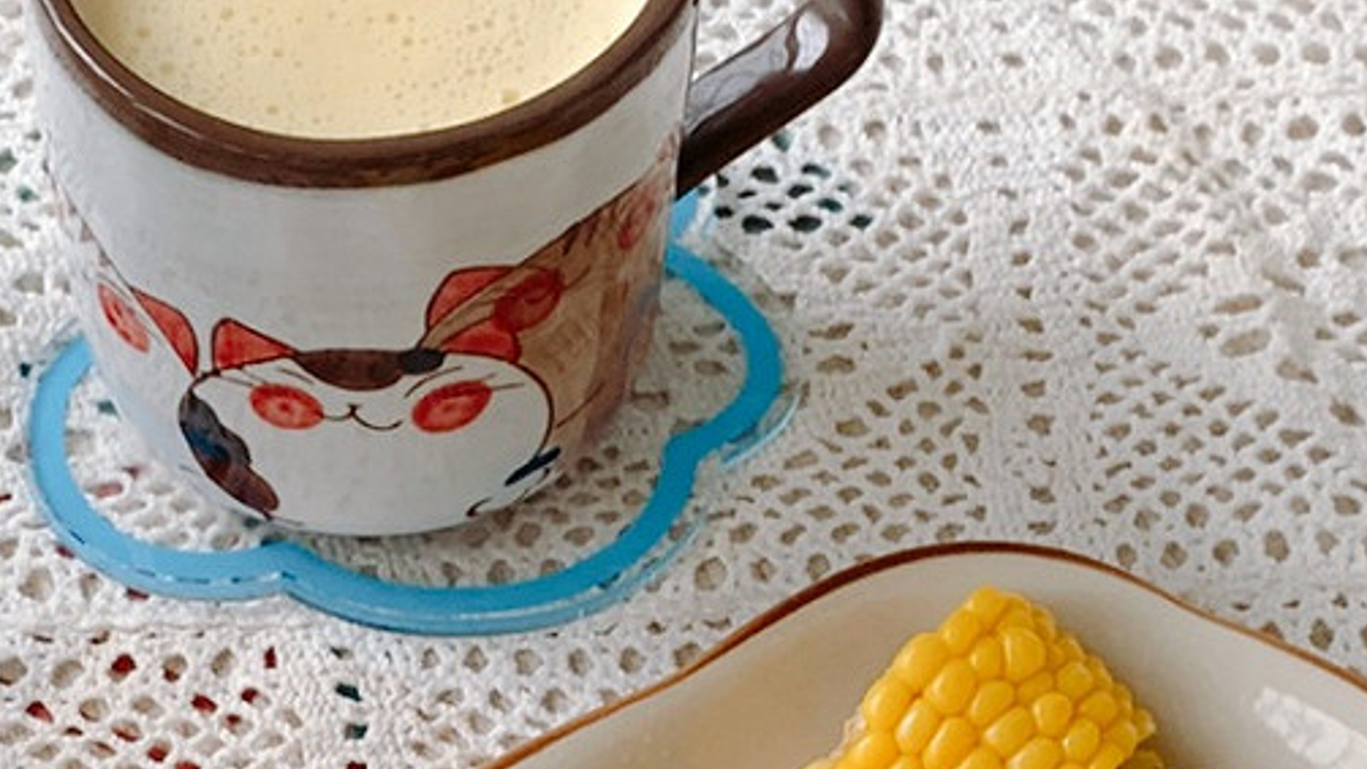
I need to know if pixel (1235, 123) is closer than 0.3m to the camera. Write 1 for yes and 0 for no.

0

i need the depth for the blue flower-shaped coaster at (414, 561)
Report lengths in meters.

0.620

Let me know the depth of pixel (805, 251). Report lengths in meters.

0.649

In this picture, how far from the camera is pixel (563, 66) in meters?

0.556

